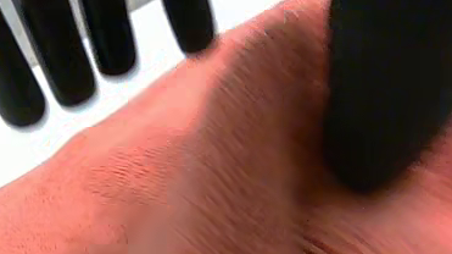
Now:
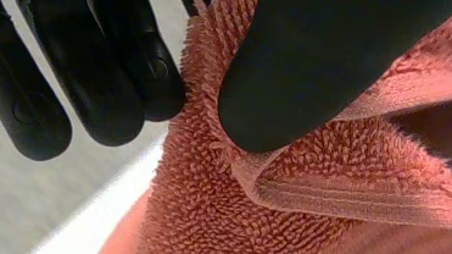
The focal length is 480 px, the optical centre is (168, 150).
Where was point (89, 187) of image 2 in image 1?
out of view
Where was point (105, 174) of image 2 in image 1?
out of view
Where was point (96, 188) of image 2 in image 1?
out of view
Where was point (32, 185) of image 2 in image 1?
out of view
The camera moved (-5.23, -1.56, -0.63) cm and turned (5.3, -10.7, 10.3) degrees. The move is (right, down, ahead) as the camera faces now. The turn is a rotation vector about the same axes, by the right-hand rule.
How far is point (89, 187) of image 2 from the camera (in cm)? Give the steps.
In image 1: out of view, so can't triangulate
Depth ≈ 64.0 cm
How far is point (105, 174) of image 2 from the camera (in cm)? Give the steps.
In image 1: out of view, so can't triangulate
Depth ≈ 64.5 cm
